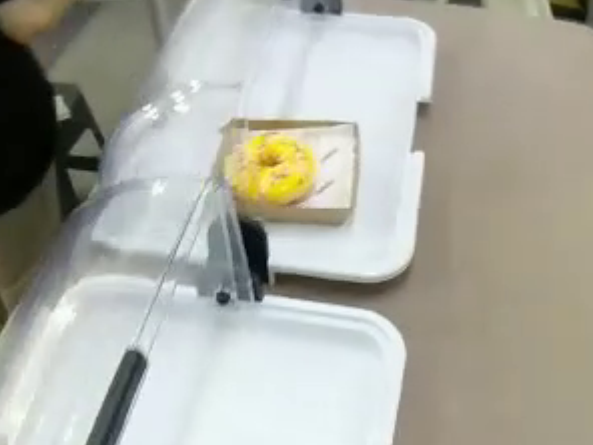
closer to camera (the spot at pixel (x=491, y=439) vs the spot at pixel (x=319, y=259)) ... The spot at pixel (x=491, y=439).
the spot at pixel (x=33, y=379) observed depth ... 39.1 cm.
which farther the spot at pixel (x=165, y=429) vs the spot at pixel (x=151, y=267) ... The spot at pixel (x=165, y=429).
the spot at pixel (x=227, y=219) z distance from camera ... 55.6 cm.
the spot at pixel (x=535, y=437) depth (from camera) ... 53.9 cm.
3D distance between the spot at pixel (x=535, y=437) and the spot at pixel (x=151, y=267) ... 33.2 cm.
